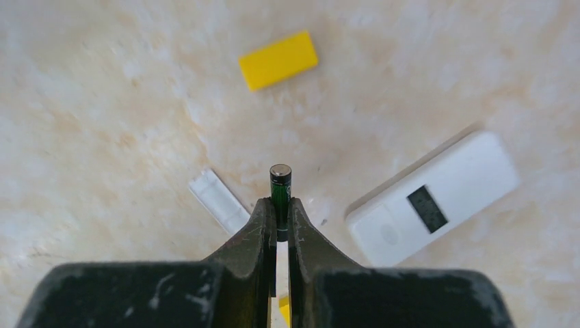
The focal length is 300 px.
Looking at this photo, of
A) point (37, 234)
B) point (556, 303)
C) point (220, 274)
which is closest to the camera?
point (220, 274)

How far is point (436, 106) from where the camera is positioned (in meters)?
0.233

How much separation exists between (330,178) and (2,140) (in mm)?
257

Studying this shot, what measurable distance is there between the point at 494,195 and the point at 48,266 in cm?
36.4

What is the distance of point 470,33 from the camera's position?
0.226m

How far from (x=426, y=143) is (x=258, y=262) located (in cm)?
20.4

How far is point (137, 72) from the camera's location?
22.3 cm

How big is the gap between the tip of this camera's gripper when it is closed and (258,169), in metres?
0.091

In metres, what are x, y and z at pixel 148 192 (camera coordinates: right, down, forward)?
(-0.114, 0.021, 0.236)

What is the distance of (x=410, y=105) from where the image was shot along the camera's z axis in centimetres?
23.2

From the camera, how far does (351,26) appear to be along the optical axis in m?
0.222

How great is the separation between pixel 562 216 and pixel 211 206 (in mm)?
297

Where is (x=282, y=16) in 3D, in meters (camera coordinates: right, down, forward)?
(-0.006, -0.112, 0.220)

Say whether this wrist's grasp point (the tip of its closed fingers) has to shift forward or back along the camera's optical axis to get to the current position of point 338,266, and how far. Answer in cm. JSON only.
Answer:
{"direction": "back", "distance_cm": 7.5}

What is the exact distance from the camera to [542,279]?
0.846ft

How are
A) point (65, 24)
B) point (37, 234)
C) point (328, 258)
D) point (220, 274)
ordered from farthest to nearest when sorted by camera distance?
point (37, 234) > point (65, 24) > point (328, 258) > point (220, 274)

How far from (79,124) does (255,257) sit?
0.221m

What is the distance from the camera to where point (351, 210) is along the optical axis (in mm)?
243

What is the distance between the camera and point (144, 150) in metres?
0.231

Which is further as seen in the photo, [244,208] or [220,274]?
[244,208]

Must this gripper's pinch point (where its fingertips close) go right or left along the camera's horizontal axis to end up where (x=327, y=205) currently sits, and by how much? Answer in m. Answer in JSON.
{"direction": "right", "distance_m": 0.035}

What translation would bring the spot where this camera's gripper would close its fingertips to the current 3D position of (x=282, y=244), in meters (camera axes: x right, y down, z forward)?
(-0.002, 0.044, 0.096)

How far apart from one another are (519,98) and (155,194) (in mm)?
302

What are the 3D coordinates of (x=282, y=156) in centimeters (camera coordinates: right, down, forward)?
(-0.6, -0.8, 23.5)

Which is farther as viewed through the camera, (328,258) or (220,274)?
(328,258)

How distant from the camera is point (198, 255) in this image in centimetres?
24.5

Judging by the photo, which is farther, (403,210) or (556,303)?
(556,303)
